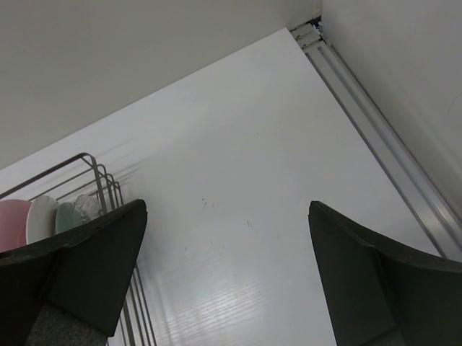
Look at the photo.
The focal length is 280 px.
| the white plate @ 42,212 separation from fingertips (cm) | 36 |
